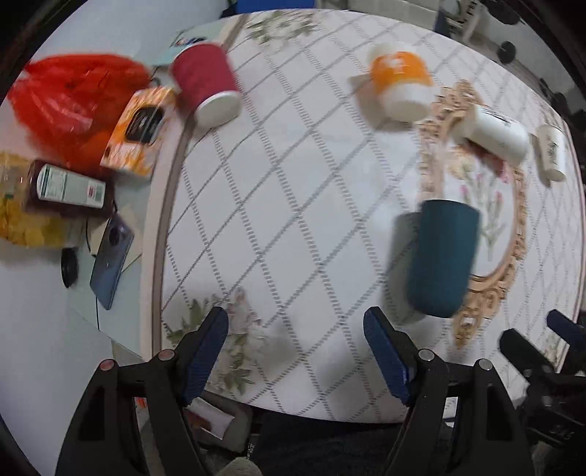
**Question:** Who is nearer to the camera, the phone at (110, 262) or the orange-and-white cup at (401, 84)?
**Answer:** Should be the orange-and-white cup.

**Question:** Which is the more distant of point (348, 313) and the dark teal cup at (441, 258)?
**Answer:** Point (348, 313) is deeper.

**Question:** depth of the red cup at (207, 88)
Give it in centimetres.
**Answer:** I'd estimate 19.8 cm.

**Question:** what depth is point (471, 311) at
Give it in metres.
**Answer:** The camera is 0.215 m from point (471, 311).

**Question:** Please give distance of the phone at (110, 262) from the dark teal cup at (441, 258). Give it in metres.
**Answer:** Best guess: 0.441 m.

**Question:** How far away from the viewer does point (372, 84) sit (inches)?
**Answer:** Depth: 9.2 in.

